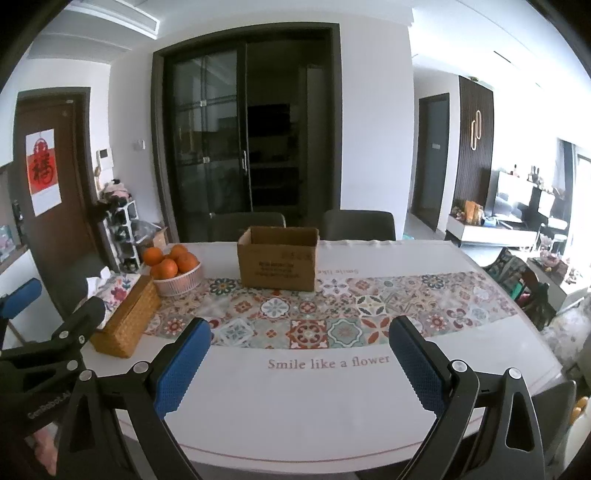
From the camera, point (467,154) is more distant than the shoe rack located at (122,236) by 0.50 m.
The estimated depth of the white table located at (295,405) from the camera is 0.37 m.
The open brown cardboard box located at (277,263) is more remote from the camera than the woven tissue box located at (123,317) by 0.22 m.
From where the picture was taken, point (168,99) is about 1.41 m away.
